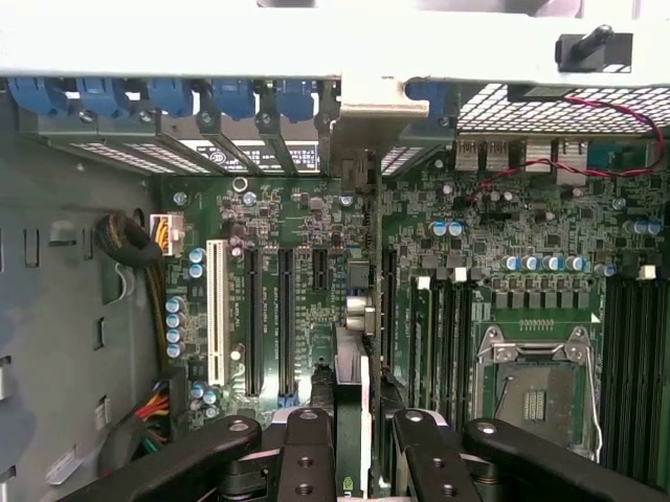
Range to the empty CPU socket at (x=534, y=383), in inches? A rough figure will do. Just the number.
10
The point at (x=589, y=211) is how far from the camera, in inches? A rough figure will do. Just the number.
10
Of the point at (x=38, y=163) and the point at (x=589, y=112), which is a longer way from the camera?
point at (x=589, y=112)
What's the range from the camera to the point at (x=314, y=106), in inches? A rough figure will do. Just the number.
5
The point at (x=38, y=163) is how far from the empty CPU socket at (x=534, y=383), in inches? A rough figure will do. Just the number.
11
